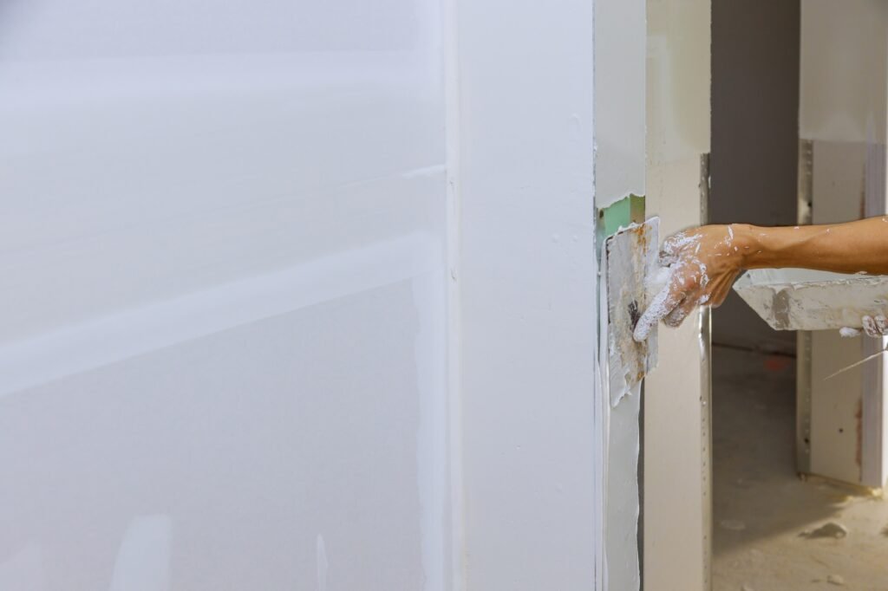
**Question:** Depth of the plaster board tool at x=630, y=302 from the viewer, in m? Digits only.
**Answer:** 2.135

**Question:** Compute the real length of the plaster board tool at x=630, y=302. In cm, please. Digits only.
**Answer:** 26.0

